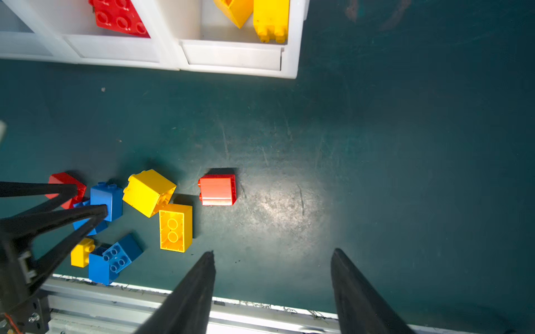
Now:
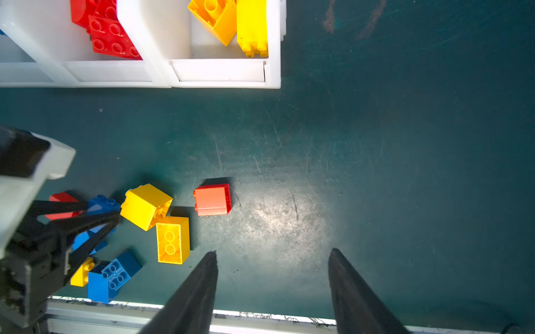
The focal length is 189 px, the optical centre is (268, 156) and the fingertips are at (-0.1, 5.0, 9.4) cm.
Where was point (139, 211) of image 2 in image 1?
[141, 197]
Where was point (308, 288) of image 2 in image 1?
[309, 282]
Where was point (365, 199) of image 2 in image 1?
[373, 199]
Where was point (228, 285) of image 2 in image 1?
[229, 275]
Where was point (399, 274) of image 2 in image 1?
[401, 274]
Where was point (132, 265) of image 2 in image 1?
[133, 250]
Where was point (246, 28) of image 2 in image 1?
[264, 10]
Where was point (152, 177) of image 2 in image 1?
[155, 163]
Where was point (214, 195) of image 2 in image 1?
[219, 186]
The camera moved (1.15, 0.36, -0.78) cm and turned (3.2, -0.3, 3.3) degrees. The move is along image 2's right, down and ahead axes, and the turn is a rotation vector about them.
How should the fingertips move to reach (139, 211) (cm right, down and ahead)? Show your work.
Match in image 1: (141, 197)
Lens distortion: small
Without the rotation = (141, 197) rotated by (-3.2, 0.3, -3.3) degrees = (143, 215)
Disparity in x = 143 - 139 = 4 px, too small to triangulate
Depth by eye: about 22.2 cm
Right of the camera: about -15.3 cm
Down from the camera: about 6.1 cm
Offset = (right, down, depth) - fingertips = (-15.3, 6.1, 22.2) - (-0.1, 5.0, 9.4) = (-15.2, 1.1, 12.8) cm
Is that point where the fingertips would close? no
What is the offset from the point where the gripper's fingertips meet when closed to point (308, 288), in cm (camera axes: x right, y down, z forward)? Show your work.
Match in image 1: (309, 282)
Lens distortion: small
Without the rotation = (309, 282) rotated by (-3.2, 0.3, -3.3) degrees = (319, 295)
Disparity in x = 319 - 308 = 11 px
Pixels from centre = 319 - 268 = 51 px
Depth = (focal length * move right - pixels from centre * move ahead) / disparity = (189 * 1.15 - 51 * (-0.78)) / 11 = (217.35 - (-39.78)) / 11 = 257.13 / 11 = 23.4 cm
Right of the camera: about 5.0 cm
Down from the camera: about 15.4 cm
Offset = (right, down, depth) - fingertips = (5.0, 15.4, 23.4) - (-0.1, 5.0, 9.4) = (5.1, 10.4, 14.0) cm
Is that point where the fingertips would close? no
